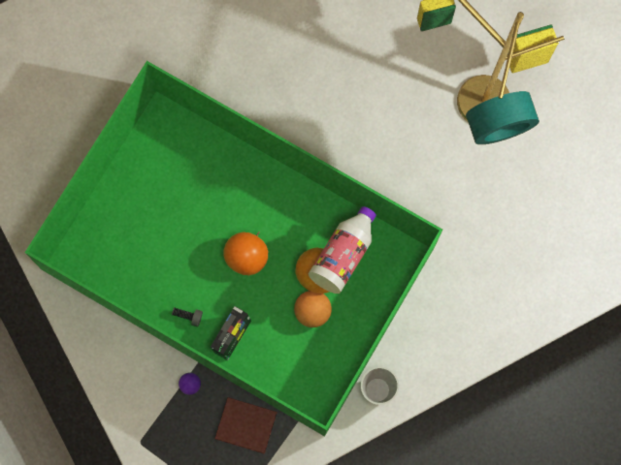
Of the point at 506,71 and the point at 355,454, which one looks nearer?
the point at 506,71

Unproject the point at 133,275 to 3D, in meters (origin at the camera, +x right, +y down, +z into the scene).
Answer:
(-0.323, 0.079, 2.778)

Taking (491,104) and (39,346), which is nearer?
(491,104)

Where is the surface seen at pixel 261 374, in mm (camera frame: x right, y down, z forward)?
(-88, 256, 2745)

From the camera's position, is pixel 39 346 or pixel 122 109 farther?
pixel 39 346

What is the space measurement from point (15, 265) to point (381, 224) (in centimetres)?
123.8

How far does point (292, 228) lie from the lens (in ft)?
9.181

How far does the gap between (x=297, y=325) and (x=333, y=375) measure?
0.111 metres

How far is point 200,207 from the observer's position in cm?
280.5

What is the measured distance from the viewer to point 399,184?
2819 millimetres

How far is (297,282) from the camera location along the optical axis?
9.116 feet

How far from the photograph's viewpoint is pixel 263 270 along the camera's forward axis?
9.128ft

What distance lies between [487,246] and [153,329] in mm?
636

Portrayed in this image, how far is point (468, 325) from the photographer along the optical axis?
2.768 m

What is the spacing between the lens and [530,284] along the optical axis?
278.4cm

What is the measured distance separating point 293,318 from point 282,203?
0.701ft

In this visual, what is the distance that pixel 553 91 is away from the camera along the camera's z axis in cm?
285.8

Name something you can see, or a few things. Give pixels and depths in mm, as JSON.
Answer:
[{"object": "sponge", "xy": [536, 54], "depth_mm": 2621}, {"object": "box", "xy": [245, 425], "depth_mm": 2700}]
